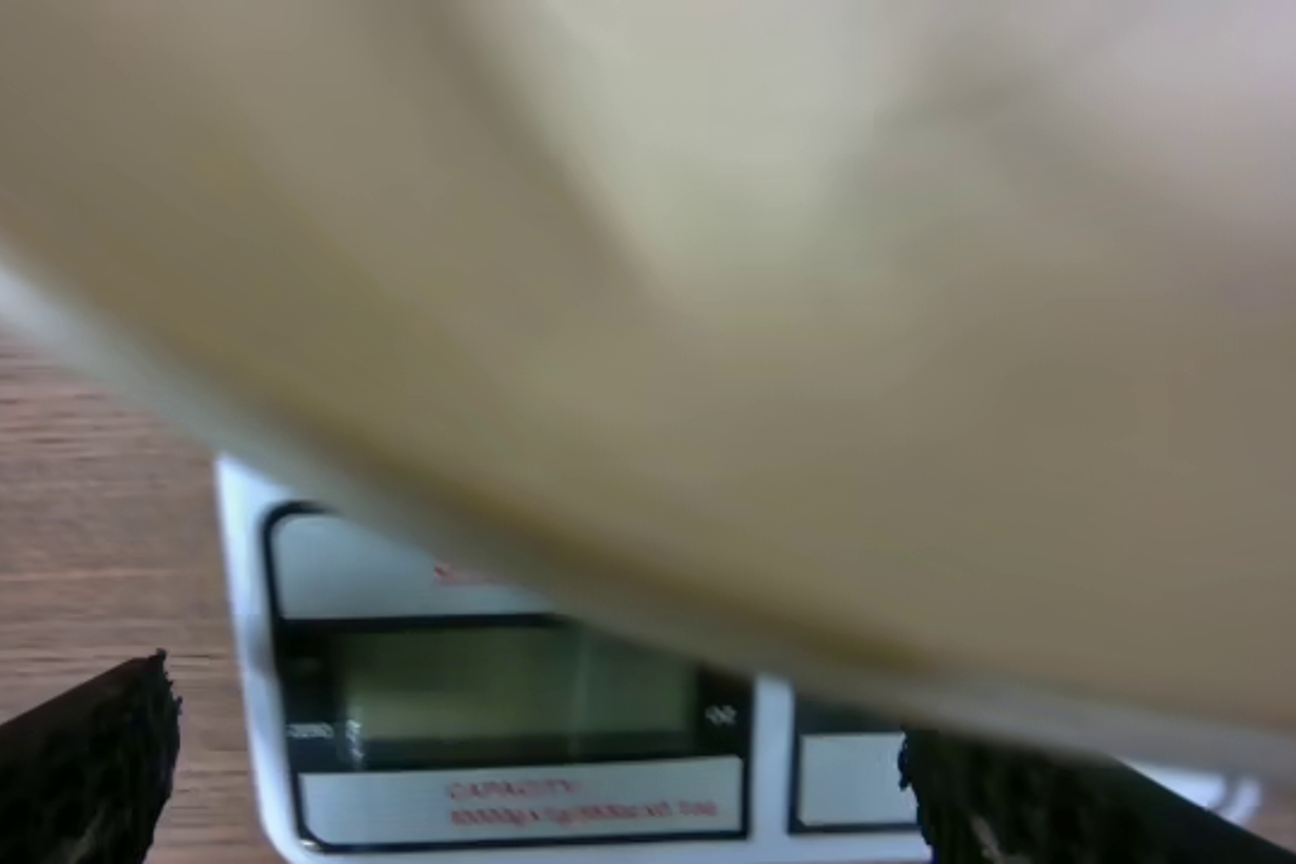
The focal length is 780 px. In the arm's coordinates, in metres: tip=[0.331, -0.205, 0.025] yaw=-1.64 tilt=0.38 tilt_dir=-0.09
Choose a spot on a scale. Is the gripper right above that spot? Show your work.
Scale: pixel (476, 730)
Going straight down, the gripper lands at: (548, 667)
Error right in the picture ≈ -0.010 m
Error up in the picture ≈ -0.010 m
Picture right, in the arm's axes = (cos(yaw), sin(yaw)) = (cos(-1.64), sin(-1.64)) = (-0.069, -0.998)
Picture up, in the arm's axes = (-sin(yaw), cos(yaw)) = (0.998, -0.069)
Move = error right × picture right + error up × picture up = -0.010 × (-0.069, -0.998) + (-0.010) × (0.998, -0.069) = (-0.009, 0.011) m
Goal = tip + move = (0.331, -0.205) + (-0.009, 0.011) = (0.322, -0.194) m
Distance to move = √((-0.009)² + 0.011²) = 0.014 m
Lined up (within 0.02 m)? 0.014 < 0.02, so yes
